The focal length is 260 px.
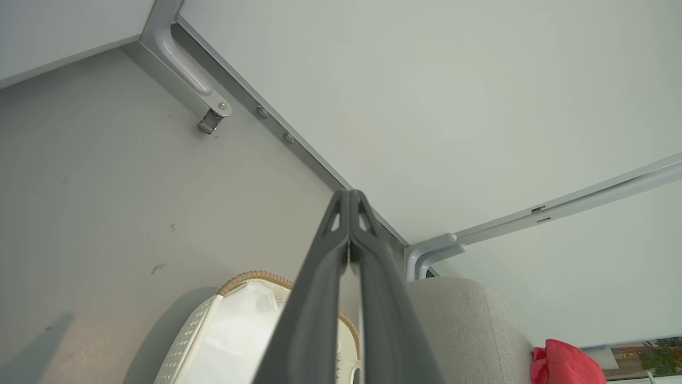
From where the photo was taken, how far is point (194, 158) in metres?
0.54

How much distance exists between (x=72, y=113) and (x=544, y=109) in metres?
0.88

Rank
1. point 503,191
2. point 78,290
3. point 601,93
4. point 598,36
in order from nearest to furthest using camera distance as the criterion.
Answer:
point 78,290
point 598,36
point 601,93
point 503,191

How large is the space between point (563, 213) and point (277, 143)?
32.51 inches

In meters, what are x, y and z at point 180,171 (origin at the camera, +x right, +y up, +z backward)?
(-0.319, 0.024, -0.506)

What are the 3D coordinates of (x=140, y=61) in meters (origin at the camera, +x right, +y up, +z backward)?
(-0.425, 0.257, -0.527)

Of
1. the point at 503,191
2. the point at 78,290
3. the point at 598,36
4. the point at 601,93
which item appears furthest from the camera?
the point at 503,191

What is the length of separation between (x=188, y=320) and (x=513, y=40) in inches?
28.02

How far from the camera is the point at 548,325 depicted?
111.1 cm

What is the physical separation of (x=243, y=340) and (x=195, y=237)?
0.657ft

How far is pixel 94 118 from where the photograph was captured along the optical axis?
0.43m

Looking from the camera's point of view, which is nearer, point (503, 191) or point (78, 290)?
point (78, 290)

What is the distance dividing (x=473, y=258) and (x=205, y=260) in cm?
84.1

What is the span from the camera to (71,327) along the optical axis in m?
0.32

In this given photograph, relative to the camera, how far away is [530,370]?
48.5 centimetres

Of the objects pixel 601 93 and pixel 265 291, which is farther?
pixel 601 93

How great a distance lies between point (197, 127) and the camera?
22.47 inches

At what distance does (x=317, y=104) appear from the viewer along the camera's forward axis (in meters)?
0.63

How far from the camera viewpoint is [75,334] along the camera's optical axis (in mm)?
317

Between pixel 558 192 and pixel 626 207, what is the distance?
0.649 feet

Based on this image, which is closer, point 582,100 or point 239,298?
point 239,298

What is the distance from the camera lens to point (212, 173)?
0.56 meters

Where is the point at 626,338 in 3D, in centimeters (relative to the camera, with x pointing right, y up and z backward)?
(125.7, -69.2, -107.2)
